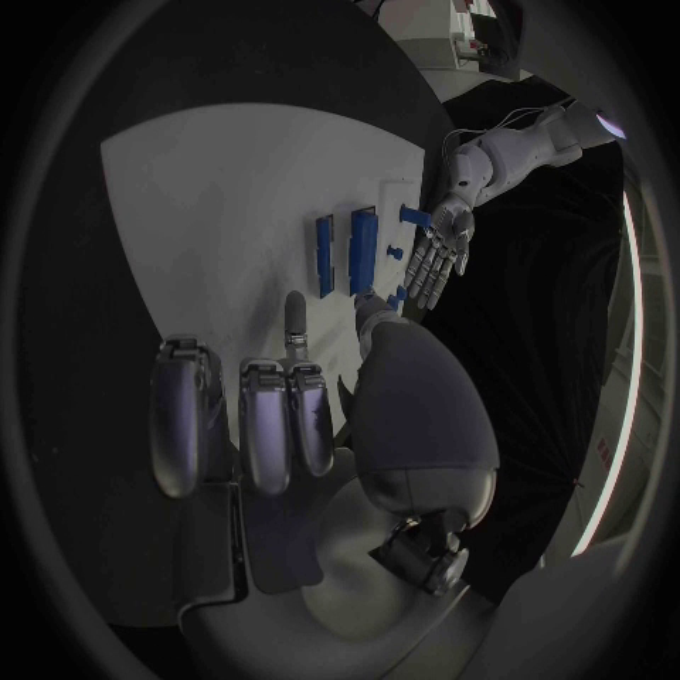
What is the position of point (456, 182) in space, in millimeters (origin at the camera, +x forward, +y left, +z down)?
(277, -232, -239)

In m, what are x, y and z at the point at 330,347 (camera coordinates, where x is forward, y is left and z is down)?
(0.211, 0.006, 0.009)

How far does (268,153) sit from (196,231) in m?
0.058

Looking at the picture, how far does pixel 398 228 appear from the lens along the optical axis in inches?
9.99

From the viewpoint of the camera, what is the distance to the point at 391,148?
18.4cm

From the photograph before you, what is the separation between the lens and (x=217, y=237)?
8.9cm

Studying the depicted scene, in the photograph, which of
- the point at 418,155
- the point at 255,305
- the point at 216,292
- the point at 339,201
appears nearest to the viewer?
the point at 216,292

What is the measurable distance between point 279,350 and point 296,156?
12.4 cm

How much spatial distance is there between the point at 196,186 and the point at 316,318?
0.135 m

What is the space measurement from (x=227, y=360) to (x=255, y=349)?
24 millimetres

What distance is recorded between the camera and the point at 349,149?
139mm

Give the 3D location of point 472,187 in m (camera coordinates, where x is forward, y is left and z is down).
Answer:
(0.275, -0.269, -0.236)

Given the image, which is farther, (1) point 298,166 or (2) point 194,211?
(1) point 298,166

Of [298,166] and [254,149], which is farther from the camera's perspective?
[298,166]

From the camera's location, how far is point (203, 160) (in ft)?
0.221

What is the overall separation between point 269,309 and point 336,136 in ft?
0.415

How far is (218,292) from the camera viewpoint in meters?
0.102

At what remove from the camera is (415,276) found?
348mm

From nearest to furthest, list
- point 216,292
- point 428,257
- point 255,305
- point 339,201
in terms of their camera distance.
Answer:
point 216,292 → point 255,305 → point 339,201 → point 428,257

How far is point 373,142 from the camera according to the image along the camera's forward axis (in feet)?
0.518

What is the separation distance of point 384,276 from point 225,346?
227mm

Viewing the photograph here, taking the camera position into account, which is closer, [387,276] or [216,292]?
[216,292]

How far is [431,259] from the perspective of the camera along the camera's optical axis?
328mm
